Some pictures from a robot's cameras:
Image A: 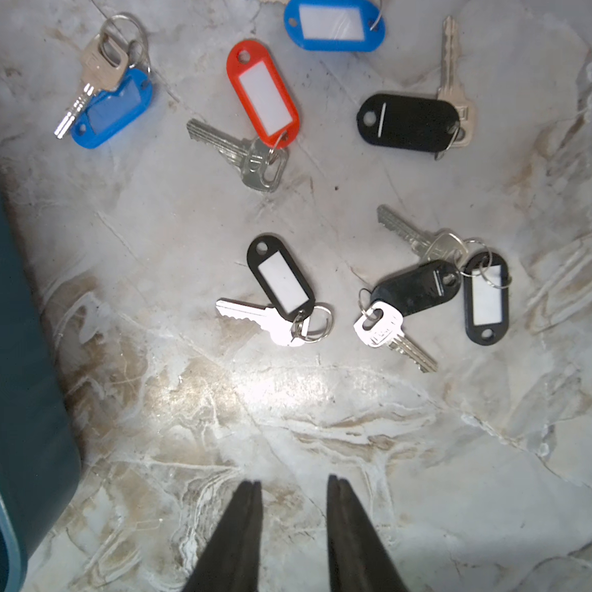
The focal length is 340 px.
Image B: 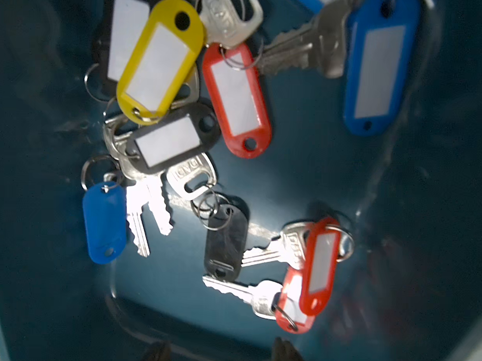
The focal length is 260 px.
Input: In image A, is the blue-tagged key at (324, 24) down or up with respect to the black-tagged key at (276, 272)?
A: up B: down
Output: A: up
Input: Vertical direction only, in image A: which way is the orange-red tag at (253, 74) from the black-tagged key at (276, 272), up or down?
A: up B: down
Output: A: up
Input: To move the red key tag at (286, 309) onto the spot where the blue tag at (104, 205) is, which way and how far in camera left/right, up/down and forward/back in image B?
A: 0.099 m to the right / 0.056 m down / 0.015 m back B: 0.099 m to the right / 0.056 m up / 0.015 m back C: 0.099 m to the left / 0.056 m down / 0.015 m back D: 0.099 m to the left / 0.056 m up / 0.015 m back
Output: D: 0.099 m to the left / 0.056 m up / 0.015 m back
